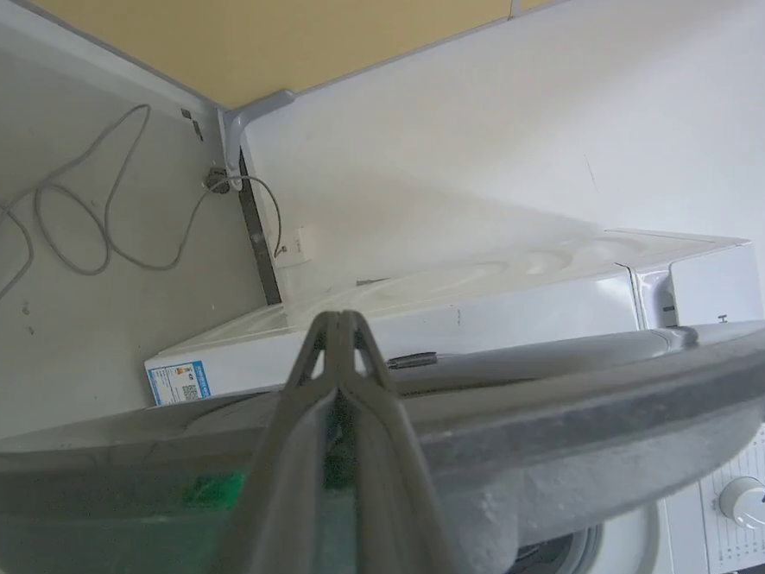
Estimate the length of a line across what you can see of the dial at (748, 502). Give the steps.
Real size: about 5.4 cm
Opposite edges: (735, 521), (763, 483)
Size in the image = sqrt((763 - 735)^2 + (521 - 483)^2) = 47 px
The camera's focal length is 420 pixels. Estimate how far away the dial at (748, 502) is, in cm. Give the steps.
Depth = focal length * real size / size in the image = 420 * 5.4 / 47 = 48.3 cm
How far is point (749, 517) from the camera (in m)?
0.47
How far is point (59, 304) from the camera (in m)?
0.62
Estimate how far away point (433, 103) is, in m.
1.03
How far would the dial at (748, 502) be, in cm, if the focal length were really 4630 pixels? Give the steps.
Depth = focal length * real size / size in the image = 4630 * 5.4 / 47 = 532.0 cm
